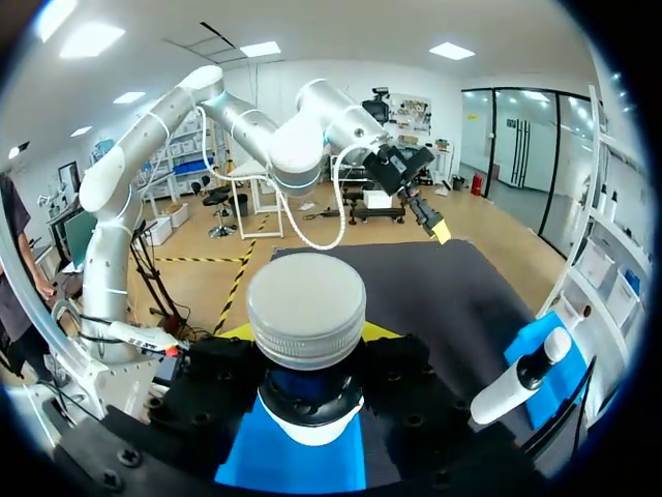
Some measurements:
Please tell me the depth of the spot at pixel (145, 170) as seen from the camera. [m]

It's roughly 2.09 m from the lens.

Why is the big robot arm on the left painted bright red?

It isn't red; the robot arm is white.

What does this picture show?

It shows a wide-angle view of a robotics workshop, with a white-capped bottle held in a gripper up close and a white robot arm reaching over a dark table.

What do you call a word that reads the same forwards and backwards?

A word like that is called a palindrome.

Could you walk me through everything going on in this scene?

A gripper in the foreground holds a bottle with a white screw cap above a dark table, with blue patches beneath it and another white bottle off to the right. A white robot arm with a black gripper reaches in from the left. Behind it is a bright workshop with shelves, a stool, yellow and black floor tape and glass doors, and a person is partly visible at the left edge.

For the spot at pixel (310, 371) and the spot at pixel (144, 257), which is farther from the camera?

The spot at pixel (144, 257) is the farther one.

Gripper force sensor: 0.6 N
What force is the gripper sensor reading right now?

The gripper force sensor reads 0.6 N.

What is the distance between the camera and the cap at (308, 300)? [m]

The depth is 0.07 m.

